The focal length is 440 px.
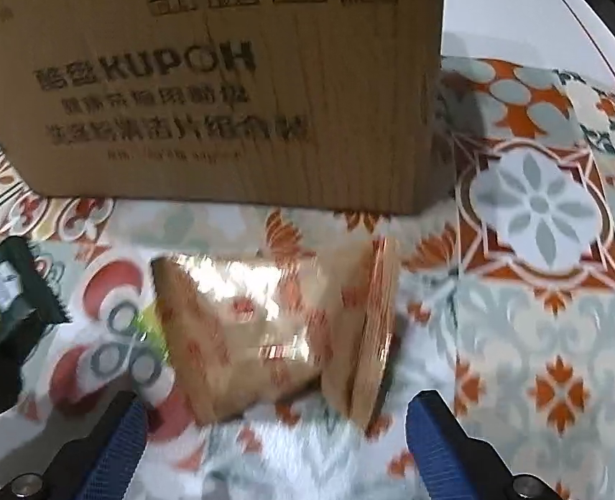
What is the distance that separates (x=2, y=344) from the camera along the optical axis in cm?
11.0

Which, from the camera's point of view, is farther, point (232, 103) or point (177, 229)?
point (177, 229)

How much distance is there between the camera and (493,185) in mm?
215

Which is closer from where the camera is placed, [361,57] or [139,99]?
[361,57]

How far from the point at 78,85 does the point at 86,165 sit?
58 millimetres

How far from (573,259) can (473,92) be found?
0.431ft

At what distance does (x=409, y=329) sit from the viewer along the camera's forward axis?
0.574ft

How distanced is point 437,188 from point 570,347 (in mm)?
101

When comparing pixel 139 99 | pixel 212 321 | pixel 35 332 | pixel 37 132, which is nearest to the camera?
pixel 35 332

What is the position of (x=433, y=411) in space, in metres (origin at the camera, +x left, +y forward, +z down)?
(-0.032, 0.101, 0.039)

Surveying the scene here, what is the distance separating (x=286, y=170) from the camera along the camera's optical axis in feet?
0.631

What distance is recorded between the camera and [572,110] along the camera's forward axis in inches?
9.74

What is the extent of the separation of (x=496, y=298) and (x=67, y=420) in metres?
0.195

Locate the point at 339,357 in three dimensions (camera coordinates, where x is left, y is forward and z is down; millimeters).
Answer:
(-11, 141, 35)

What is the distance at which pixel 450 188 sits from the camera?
216mm

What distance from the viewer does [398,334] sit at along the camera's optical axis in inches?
6.85

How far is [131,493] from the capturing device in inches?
5.69
